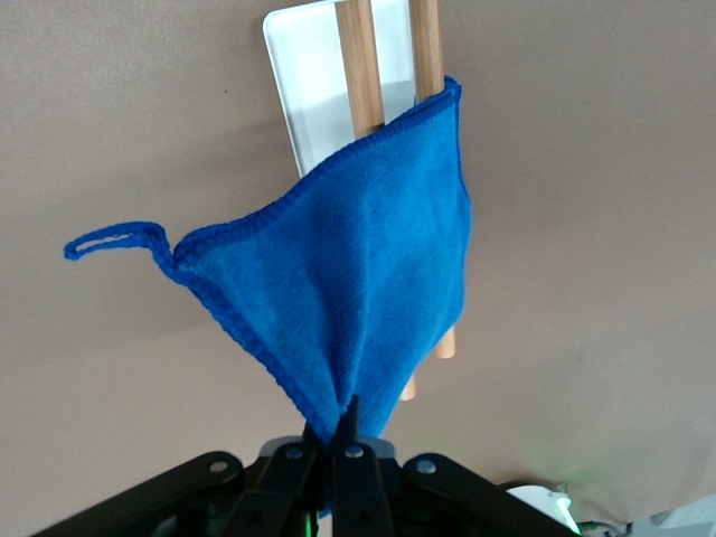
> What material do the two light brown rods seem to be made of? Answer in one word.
wood
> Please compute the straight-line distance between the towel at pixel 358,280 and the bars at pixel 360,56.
163 mm
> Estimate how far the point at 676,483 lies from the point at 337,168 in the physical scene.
879 mm
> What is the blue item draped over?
two wooden rods
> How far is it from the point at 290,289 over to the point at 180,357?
290 mm
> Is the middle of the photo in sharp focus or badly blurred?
in sharp focus
